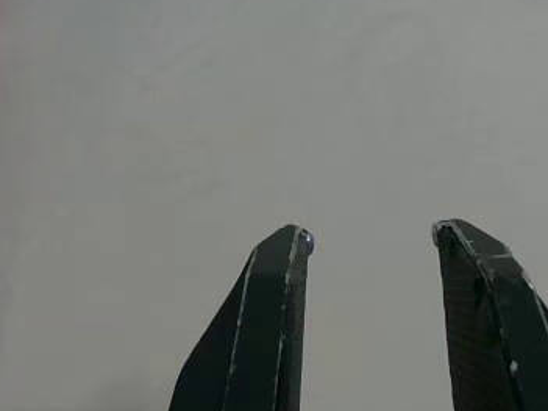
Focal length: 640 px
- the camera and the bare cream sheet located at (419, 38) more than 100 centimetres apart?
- no
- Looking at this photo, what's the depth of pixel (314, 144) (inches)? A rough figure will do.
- 16 inches
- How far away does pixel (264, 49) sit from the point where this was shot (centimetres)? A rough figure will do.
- 45 centimetres
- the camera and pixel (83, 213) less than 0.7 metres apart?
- yes
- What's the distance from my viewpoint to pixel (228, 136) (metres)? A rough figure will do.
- 0.41 metres
